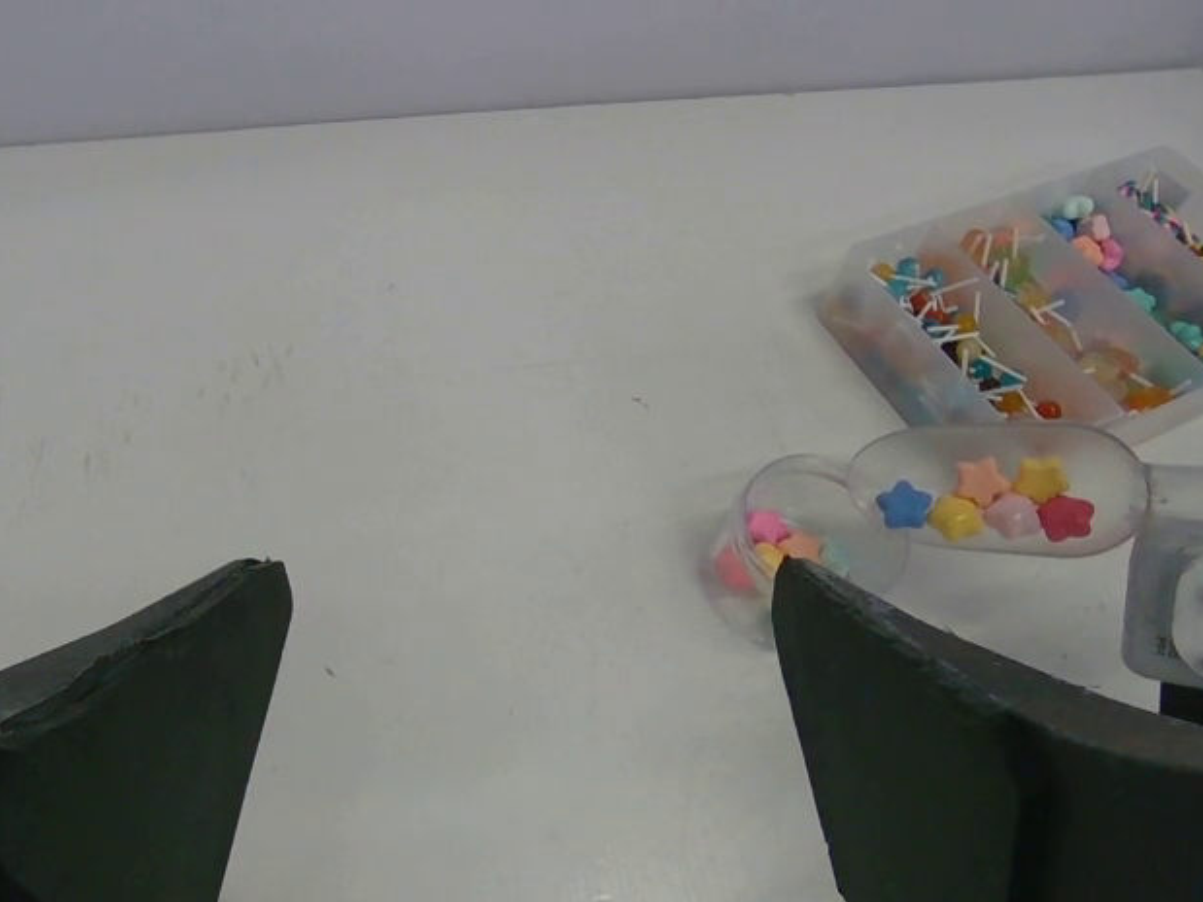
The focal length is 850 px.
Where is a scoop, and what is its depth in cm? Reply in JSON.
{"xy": [1132, 490], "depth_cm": 33.3}
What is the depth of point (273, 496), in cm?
46.1
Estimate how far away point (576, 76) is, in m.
0.652
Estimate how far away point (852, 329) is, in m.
0.530
